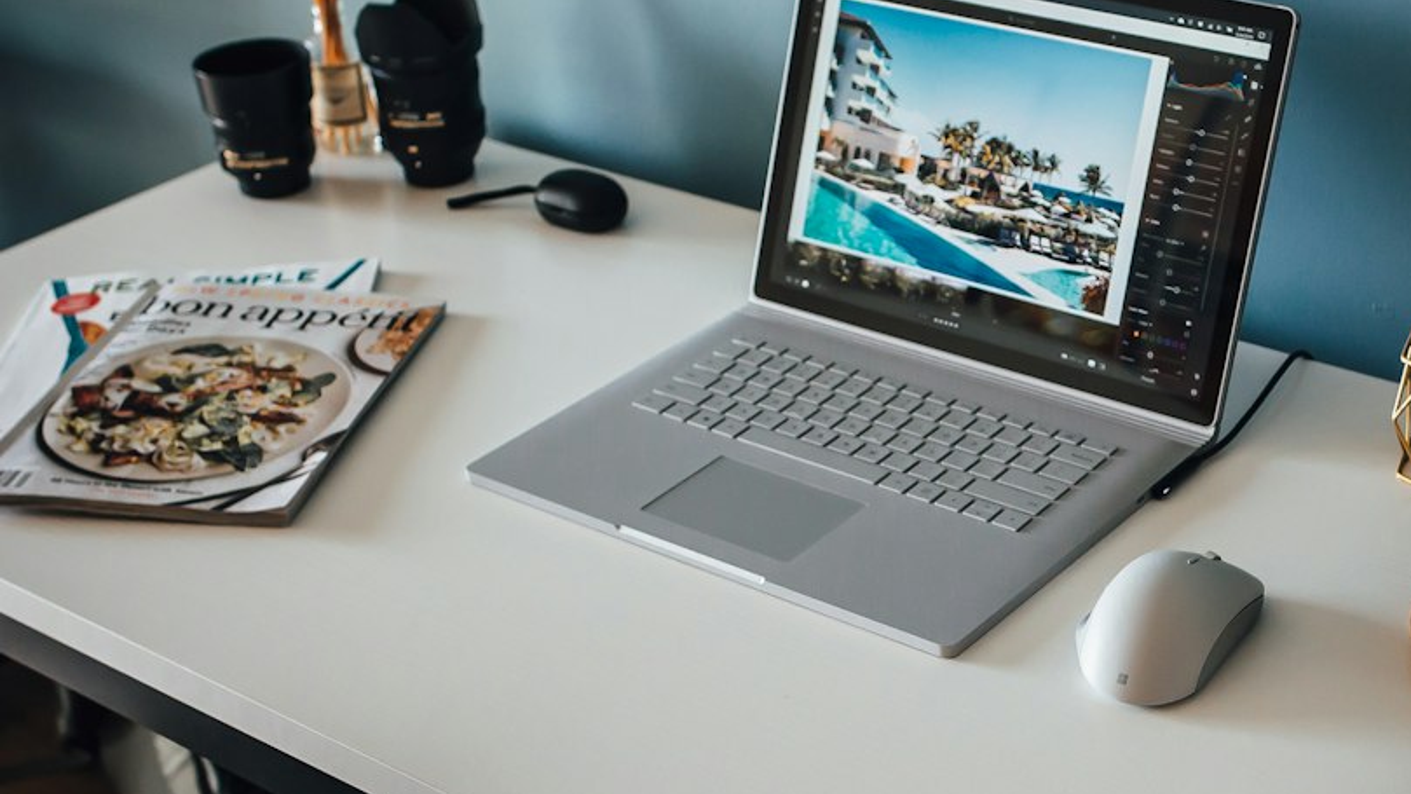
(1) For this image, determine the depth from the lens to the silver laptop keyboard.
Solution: 1.54 m
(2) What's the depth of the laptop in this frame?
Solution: 1.61 m
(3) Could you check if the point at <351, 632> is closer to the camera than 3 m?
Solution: Yes
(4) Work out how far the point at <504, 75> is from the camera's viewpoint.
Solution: 1.96 m
